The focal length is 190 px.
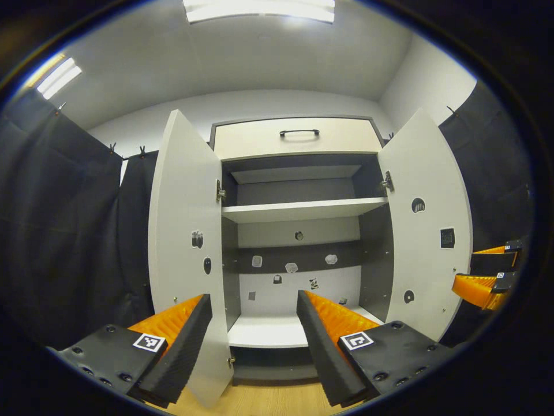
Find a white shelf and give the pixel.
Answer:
(304, 209)

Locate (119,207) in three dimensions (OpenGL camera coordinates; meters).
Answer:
(-0.817, 0.007, -0.709)

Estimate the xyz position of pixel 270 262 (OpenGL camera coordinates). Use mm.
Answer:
(-15, -164, -469)

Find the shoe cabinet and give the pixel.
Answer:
[299,231]

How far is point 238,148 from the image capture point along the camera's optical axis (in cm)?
35.7

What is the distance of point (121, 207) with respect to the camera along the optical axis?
71.4 centimetres

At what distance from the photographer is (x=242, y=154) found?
0.356 meters

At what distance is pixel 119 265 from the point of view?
0.632 m

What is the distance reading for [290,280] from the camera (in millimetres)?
470

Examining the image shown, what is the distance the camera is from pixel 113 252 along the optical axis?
624mm

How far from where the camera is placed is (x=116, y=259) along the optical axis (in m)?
0.629

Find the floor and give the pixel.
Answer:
[258,402]

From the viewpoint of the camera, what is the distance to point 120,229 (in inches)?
26.68

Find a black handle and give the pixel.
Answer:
(299,133)
